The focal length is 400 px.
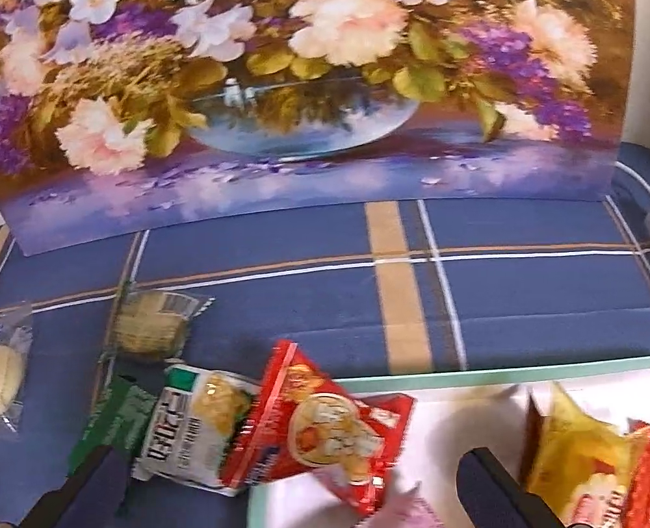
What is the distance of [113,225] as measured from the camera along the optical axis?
32.9 cm

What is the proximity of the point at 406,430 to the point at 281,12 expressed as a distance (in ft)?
0.874

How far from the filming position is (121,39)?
8.97 inches

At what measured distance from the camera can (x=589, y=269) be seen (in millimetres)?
269

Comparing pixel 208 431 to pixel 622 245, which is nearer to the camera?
pixel 208 431

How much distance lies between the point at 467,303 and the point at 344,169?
13.7 cm

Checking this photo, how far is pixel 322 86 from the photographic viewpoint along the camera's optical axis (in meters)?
0.266

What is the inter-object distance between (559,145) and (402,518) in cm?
30.4

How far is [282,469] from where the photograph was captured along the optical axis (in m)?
0.154

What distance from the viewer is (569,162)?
0.296 metres

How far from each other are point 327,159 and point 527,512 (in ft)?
0.898

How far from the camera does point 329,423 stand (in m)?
0.159

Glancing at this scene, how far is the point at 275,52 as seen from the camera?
0.248m

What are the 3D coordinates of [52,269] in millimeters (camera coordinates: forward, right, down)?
(323, -262, -5)

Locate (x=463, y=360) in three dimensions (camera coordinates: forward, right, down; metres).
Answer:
(0.231, 0.087, 0.056)

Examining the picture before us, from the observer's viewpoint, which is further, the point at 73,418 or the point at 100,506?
the point at 73,418

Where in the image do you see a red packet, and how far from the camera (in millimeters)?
[314,432], 160 millimeters

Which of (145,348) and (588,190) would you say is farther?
(588,190)
